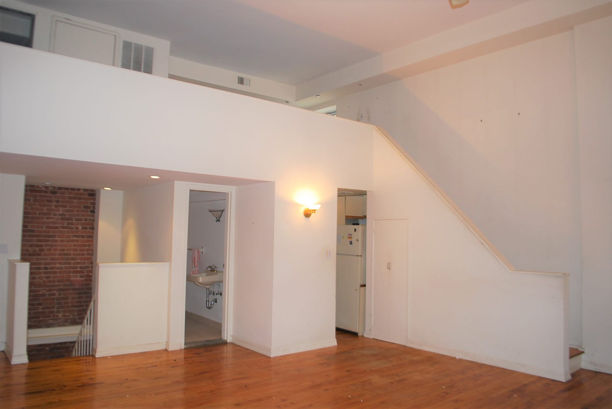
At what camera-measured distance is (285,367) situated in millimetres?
5008

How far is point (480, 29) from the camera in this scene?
618 centimetres

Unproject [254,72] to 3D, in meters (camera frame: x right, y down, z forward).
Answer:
(-1.03, -2.66, 8.76)

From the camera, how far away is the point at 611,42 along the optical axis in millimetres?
5277

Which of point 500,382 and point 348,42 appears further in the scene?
point 348,42

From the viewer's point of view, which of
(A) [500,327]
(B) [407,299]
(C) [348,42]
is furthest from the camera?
(C) [348,42]

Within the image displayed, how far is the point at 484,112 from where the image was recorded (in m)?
6.55

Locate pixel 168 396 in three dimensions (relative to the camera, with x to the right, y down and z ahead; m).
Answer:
(-1.26, 1.77, 4.01)

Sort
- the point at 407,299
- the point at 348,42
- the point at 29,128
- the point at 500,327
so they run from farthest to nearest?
the point at 348,42, the point at 407,299, the point at 500,327, the point at 29,128

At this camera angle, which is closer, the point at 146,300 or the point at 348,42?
the point at 146,300

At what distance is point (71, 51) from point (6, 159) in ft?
9.24

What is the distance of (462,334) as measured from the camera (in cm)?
546

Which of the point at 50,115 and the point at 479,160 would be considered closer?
the point at 50,115

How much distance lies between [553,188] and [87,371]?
6058 millimetres

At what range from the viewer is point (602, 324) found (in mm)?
5141

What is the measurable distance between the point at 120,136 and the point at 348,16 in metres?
3.72

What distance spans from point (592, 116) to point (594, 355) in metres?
2.88

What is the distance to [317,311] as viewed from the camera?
5949 millimetres

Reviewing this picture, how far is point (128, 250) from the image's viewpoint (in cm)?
720

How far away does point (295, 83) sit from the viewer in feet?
31.1

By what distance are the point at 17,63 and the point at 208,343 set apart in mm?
3937

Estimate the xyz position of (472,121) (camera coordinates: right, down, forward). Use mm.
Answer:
(2562, -1282, 6703)

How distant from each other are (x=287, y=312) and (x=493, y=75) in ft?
14.9
